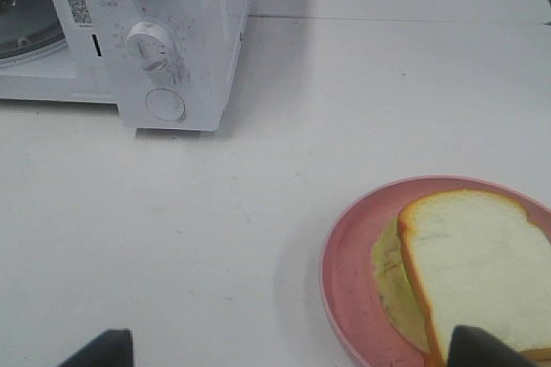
How far am I from the sandwich near (x=494, y=280), measured at the fingertips in centimetres? Answer in JSON.
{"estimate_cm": 28.0}
How far is the pink plate near (x=351, y=280) from the end effector fingertips in centimetres? Answer in JSON.
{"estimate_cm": 30.2}
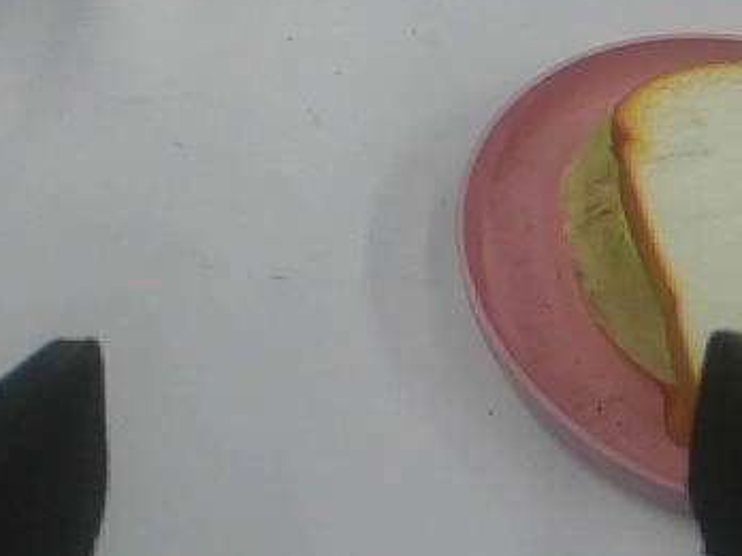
How far am I from the pink plate near (x=521, y=241), measured at the fingertips in centimetres? Answer in JSON.
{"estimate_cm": 30.0}
